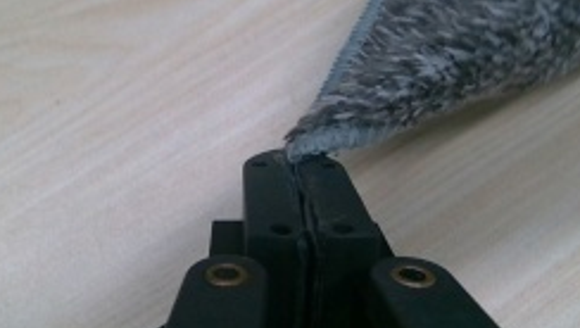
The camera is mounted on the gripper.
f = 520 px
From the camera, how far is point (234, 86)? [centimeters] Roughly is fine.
Roughly 17 cm.
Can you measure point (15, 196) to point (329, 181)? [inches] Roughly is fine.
It's about 4 in.
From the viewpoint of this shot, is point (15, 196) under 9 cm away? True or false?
False.
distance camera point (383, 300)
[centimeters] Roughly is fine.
I'd say 7 cm.
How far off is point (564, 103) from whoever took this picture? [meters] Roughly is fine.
Roughly 0.17 m.
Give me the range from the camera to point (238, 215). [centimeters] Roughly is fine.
Roughly 15 cm.
